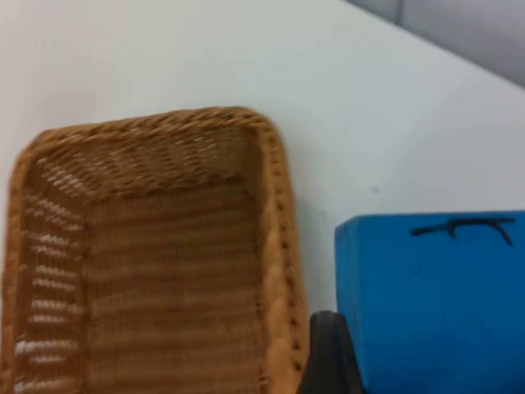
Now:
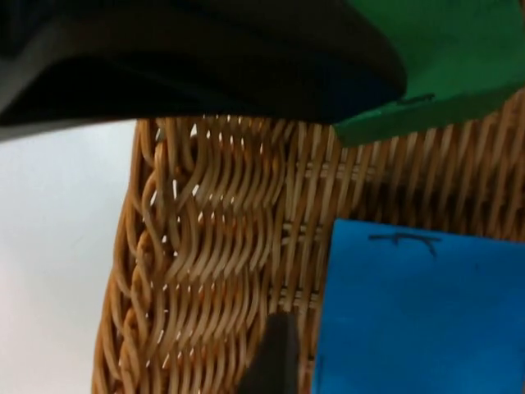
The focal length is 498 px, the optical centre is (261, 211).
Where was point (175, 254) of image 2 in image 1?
out of view
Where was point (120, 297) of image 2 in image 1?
out of view
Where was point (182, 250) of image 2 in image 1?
out of view
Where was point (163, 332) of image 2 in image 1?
out of view
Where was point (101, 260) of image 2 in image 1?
out of view
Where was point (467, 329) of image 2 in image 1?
out of view
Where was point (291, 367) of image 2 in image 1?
on the gripper
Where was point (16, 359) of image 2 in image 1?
out of view
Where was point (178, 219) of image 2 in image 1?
out of view
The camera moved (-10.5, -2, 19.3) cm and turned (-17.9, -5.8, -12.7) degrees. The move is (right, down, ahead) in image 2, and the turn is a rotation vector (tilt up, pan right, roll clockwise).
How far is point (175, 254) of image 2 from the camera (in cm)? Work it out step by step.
Match in image 1: out of view, so can't triangulate
Depth ≈ 15.1 cm
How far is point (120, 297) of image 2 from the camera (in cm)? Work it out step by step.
Match in image 1: out of view, so can't triangulate
Depth ≈ 14.5 cm
